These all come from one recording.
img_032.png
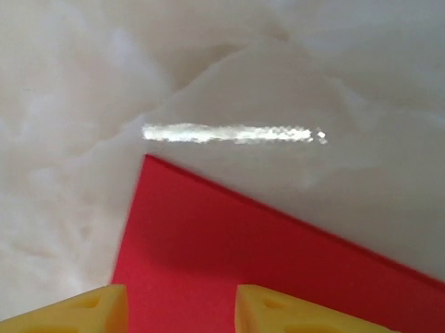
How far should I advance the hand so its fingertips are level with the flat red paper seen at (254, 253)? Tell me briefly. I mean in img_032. About 0.3 inches.
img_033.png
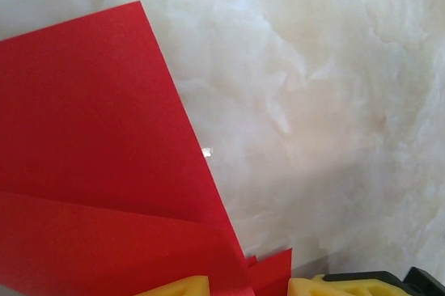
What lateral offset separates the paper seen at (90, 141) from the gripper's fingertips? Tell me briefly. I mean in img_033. Roughly 1.7 inches left.
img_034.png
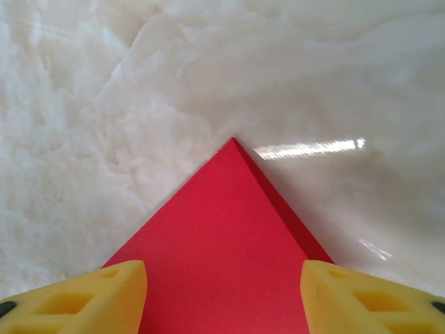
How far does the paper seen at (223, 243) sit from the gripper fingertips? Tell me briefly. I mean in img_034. approx 2.0 inches
